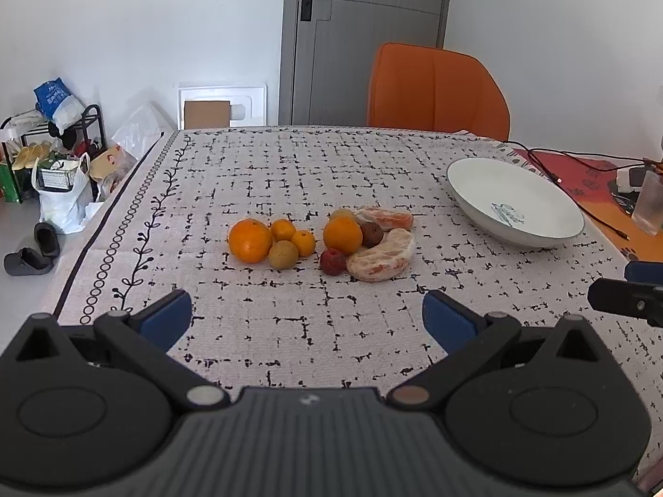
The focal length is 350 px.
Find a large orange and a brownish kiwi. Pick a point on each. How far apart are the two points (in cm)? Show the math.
Large orange: pixel (250, 241), depth ≈ 30.7 cm
Brownish kiwi: pixel (283, 253), depth ≈ 30.7 cm
Gap in the image plane ≈ 3.1 cm
Depth gap = 30.7 - 30.7 = 0.0 cm
Straight-line distance = √(gap in the image plane² + depth gap²) = √(3.1² + 0.0²) = 3.1 cm
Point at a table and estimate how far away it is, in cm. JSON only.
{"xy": [265, 177], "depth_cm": 45.3}
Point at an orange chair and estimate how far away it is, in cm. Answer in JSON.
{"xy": [437, 92], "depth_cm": 92.2}
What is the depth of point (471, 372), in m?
0.06
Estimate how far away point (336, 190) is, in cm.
43.1
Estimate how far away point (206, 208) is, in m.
0.38
